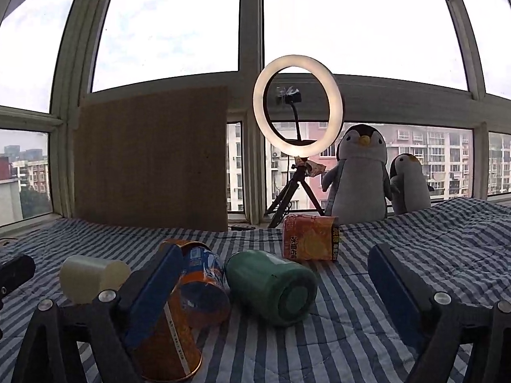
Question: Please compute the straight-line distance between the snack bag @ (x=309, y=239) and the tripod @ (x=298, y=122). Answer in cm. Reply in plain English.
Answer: Best guess: 31.9 cm.

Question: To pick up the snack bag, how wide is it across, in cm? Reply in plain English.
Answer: 9.6 cm

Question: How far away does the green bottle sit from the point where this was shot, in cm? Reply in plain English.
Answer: The depth is 23.7 cm.

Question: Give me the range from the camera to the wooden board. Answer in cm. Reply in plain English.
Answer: Depth: 65.2 cm.

